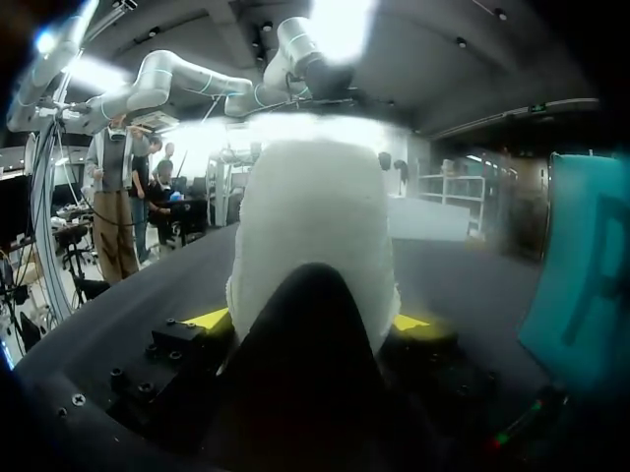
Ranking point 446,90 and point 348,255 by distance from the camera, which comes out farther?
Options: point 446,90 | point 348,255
point 446,90

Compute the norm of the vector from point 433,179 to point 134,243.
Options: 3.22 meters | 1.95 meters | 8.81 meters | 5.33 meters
5.33 meters

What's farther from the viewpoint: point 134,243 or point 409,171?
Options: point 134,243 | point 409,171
point 409,171

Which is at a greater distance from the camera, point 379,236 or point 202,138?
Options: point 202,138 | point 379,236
point 202,138

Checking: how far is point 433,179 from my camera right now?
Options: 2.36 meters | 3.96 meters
3.96 meters

